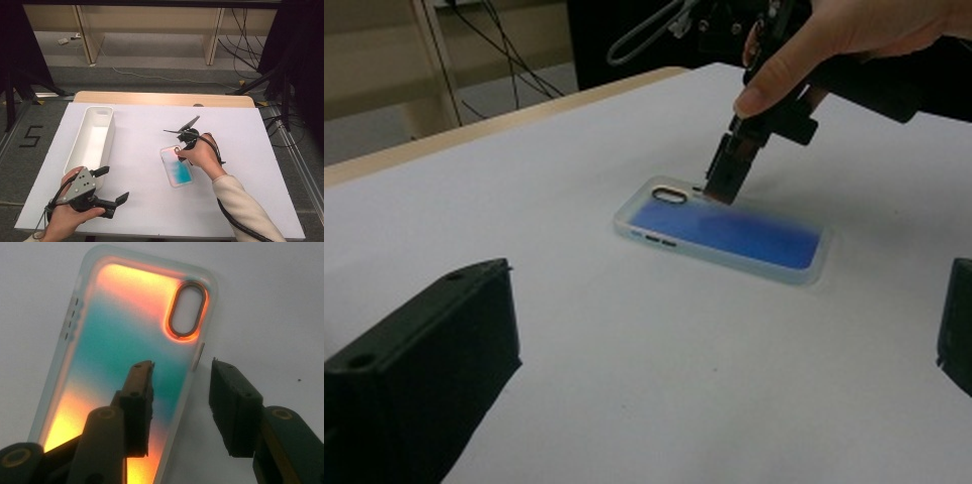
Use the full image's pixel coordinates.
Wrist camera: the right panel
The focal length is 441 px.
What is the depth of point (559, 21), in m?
1.83
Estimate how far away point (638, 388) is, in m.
0.22
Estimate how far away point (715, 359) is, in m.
0.24
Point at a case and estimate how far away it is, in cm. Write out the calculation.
Position in the image: (724, 237)
Endpoints: (627, 201), (823, 262)
Size in the image = √((823 − 627)² + (262 − 201)²) = 205 px
True size ≈ 15.7 cm
Depth = focal length × true size ÷ size in the image = 441 × 15.7 ÷ 205 = 33.8 cm
